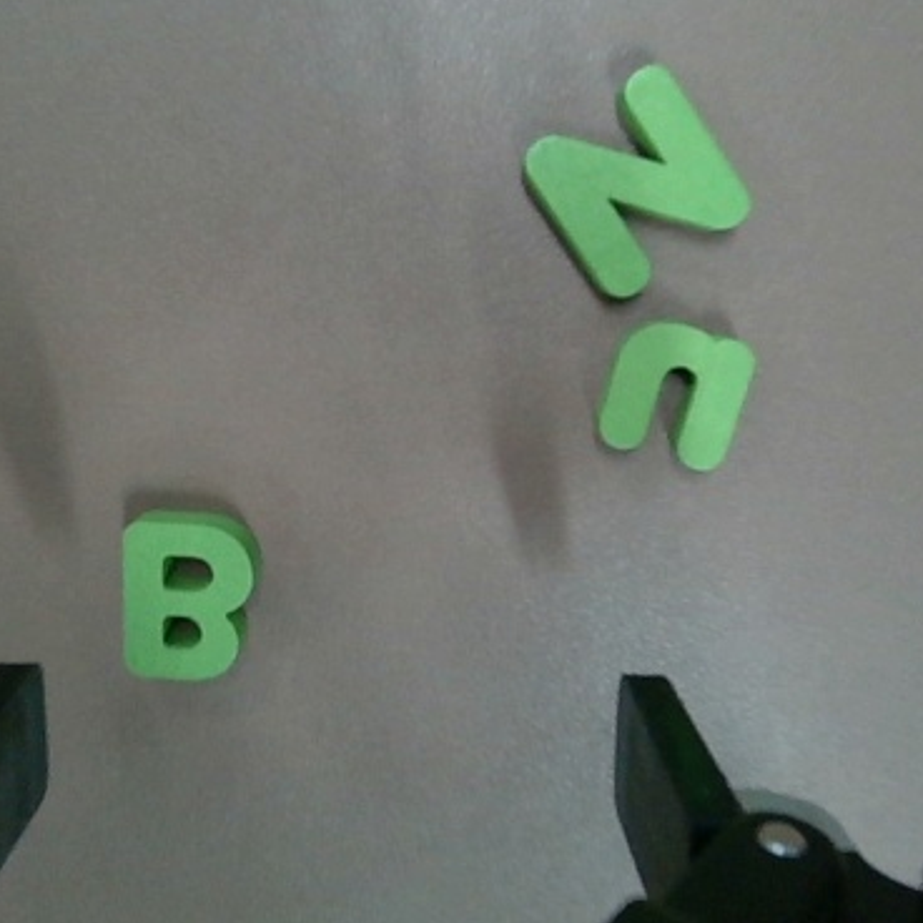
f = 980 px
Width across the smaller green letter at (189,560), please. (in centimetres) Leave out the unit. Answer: 2.4
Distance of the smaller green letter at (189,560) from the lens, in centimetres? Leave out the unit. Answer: 19.0
